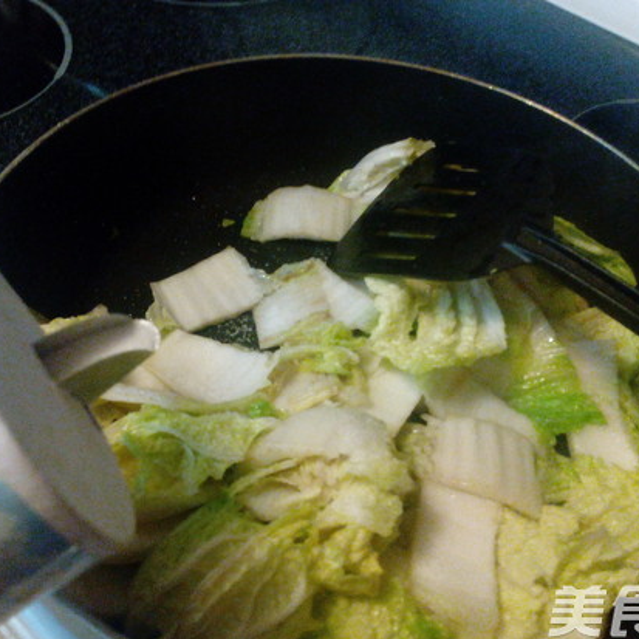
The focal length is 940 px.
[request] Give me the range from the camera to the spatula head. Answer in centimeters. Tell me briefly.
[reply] From the lens, the spatula head is about 31.6 cm away.
